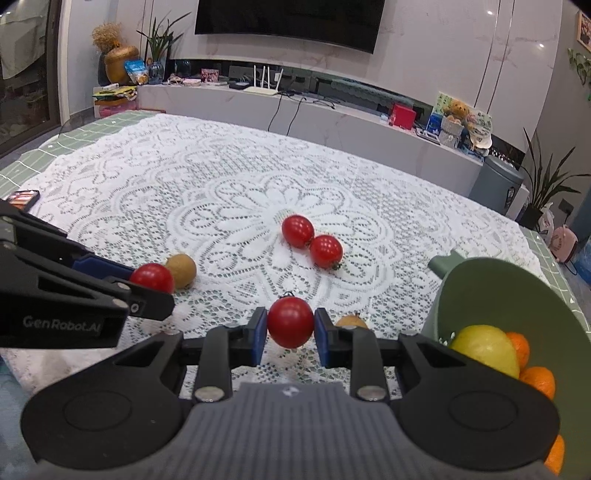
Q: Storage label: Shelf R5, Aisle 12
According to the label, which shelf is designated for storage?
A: The designated shelf is R5.
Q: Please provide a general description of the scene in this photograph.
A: The photograph shows a table in a living room, with small round red and brownish fruits on its covering and a green container of yellow and orange fruit on the right. Black gripper parts are visible at the left and in the foreground. In the background, a dark television screen hangs on the wall above a long, low white unit holding various items.
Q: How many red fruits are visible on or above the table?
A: There are four red fruits visible.
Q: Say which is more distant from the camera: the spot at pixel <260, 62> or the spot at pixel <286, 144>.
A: The spot at pixel <260, 62> is further away.
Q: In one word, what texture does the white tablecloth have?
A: Lacy
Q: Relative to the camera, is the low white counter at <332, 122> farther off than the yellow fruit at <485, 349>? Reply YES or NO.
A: YES
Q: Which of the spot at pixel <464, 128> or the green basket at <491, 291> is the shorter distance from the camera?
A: It's the green basket at <491, 291>.
